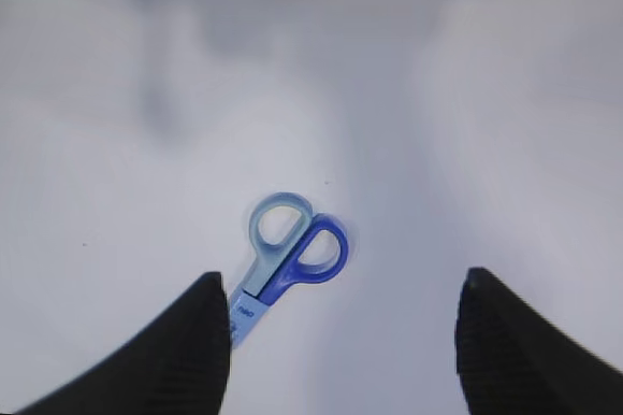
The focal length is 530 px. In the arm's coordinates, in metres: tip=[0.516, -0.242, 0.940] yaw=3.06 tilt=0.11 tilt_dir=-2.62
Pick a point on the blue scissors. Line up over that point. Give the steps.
Blue scissors: pixel (285, 253)
Going straight down, the gripper lands at: (308, 121)
Error right in the image: about -0.015 m
Error up in the image: about -0.066 m
Image right, in the arm's axes = (cos(yaw), sin(yaw)) = (cos(3.06), sin(3.06)) = (-0.997, 0.082)
Image up, in the arm's axes = (-sin(yaw), cos(yaw)) = (-0.082, -0.997)
Move = error right * image right + error up * image up = -0.015 * (-0.997, 0.082) + (-0.066) * (-0.082, -0.997) = (0.020, 0.065) m
Goal = tip + move = (0.516, -0.242) + (0.020, 0.065) = (0.536, -0.177) m
Length of the move = sqrt(0.020^2 + 0.065^2) = 0.068 m
Lined up before moving (within 0.02 m)? 0.068 >= 0.02, so no
